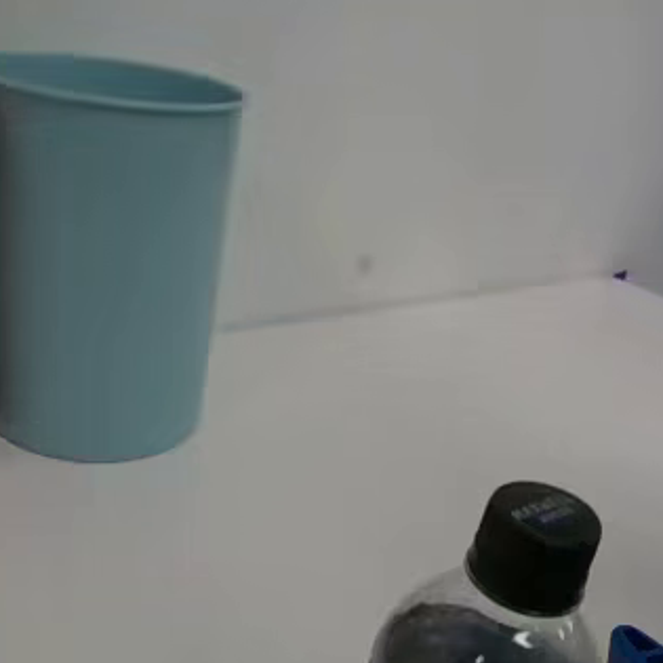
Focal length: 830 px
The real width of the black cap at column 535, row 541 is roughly 0.029 meters.
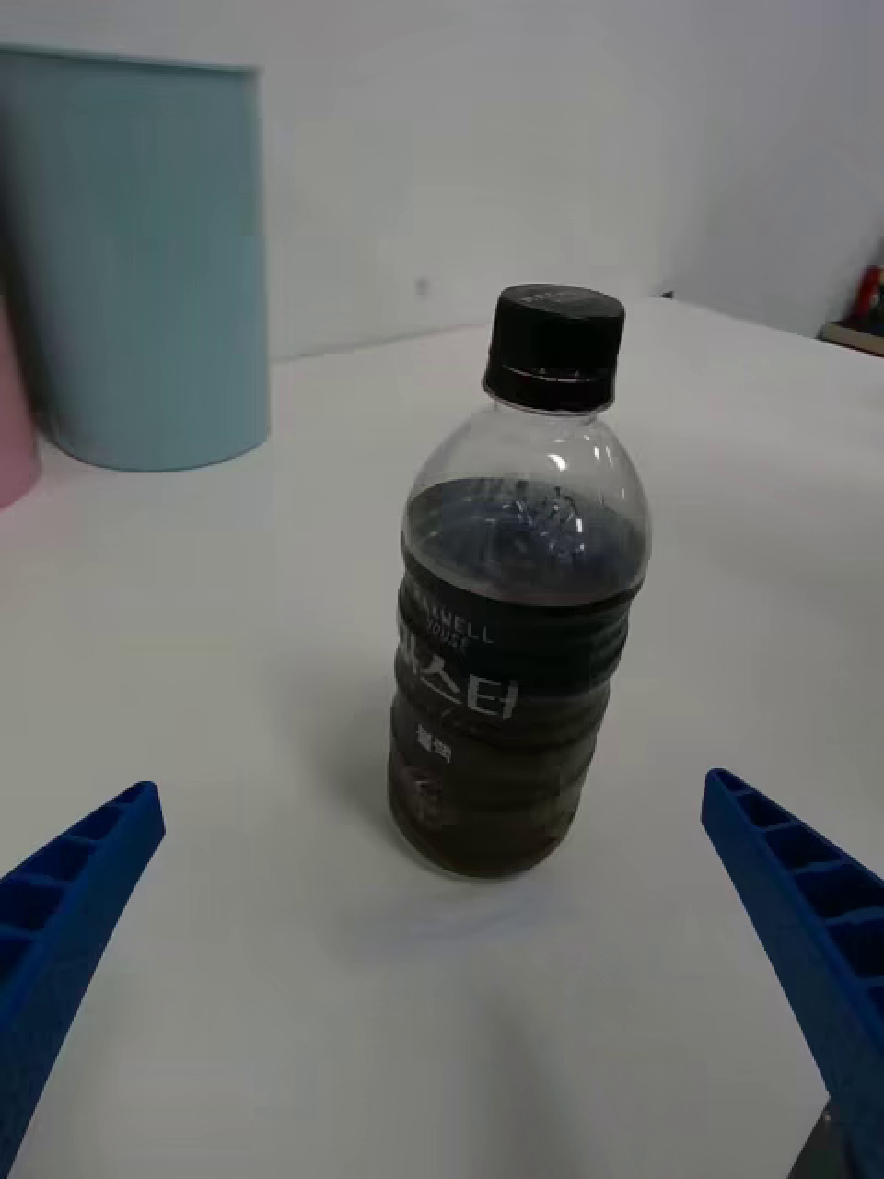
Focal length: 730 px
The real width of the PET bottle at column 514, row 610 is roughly 0.063 meters.
